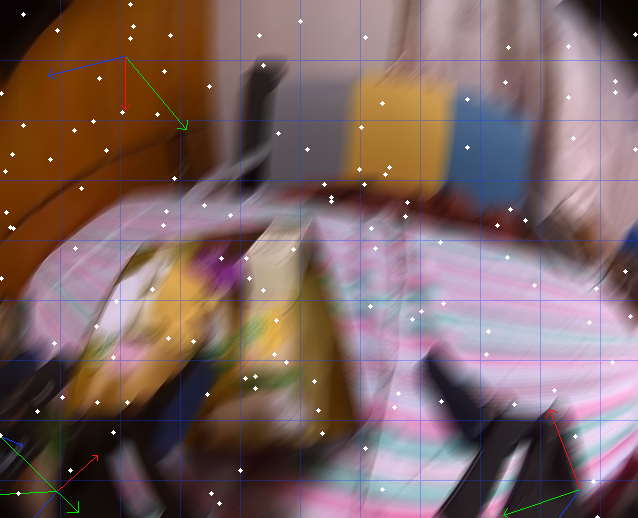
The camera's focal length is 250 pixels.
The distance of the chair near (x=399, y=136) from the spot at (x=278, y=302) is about 832 mm.
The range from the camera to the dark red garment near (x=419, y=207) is 707 mm.
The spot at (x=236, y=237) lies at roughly 334 mm from the camera.
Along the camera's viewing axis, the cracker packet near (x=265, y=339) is 222 mm out.
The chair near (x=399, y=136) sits 770 mm from the camera.
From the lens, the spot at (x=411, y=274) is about 314 mm away.
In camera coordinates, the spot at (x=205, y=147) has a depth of 1189 mm.
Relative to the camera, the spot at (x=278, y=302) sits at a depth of 263 mm.
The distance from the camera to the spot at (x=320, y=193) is 662 mm.
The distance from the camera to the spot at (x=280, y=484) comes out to 140 mm.
